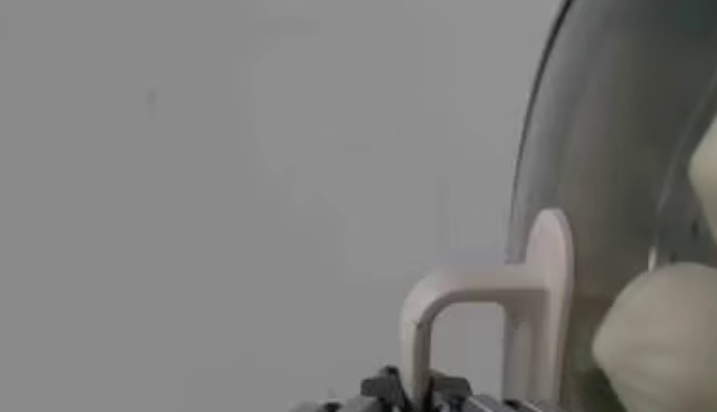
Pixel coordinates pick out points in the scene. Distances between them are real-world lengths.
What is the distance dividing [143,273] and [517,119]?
0.312 meters

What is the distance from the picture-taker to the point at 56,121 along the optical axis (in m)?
0.492

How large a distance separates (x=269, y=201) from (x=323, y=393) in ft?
0.518

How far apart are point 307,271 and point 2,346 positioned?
0.850 ft

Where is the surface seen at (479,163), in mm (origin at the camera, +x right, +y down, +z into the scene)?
(92, -32, 475)

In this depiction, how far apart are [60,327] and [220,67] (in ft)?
0.798

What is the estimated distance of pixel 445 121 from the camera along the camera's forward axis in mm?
474

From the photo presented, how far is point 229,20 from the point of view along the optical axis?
0.472 m

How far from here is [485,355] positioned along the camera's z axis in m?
0.486

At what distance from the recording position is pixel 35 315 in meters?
0.506

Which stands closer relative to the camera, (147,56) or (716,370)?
(716,370)

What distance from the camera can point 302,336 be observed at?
0.490m

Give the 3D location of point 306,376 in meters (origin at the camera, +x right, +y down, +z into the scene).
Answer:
(-0.041, 0.135, 0.492)

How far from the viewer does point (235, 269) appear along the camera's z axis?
1.601 ft

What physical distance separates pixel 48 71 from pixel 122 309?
19.1 cm

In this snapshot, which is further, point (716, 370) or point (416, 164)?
point (416, 164)

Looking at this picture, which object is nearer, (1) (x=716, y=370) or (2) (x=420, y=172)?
(1) (x=716, y=370)

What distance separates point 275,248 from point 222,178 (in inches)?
2.64

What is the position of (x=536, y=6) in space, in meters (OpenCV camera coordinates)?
(0.131, -0.146, 0.462)

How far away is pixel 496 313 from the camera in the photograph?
1.584ft

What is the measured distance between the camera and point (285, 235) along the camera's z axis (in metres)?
0.484
